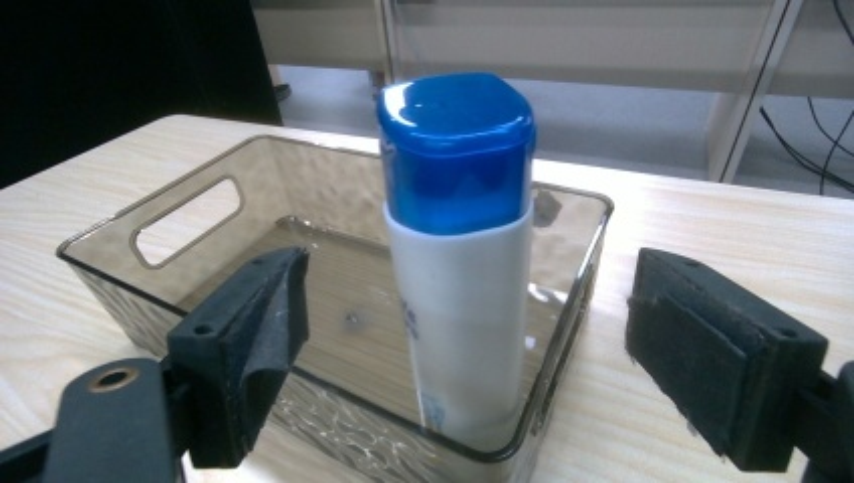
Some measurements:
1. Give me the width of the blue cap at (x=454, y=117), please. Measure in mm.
I'd put it at 31 millimeters.
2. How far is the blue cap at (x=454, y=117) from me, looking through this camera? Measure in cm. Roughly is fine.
I'd say 9 centimeters.
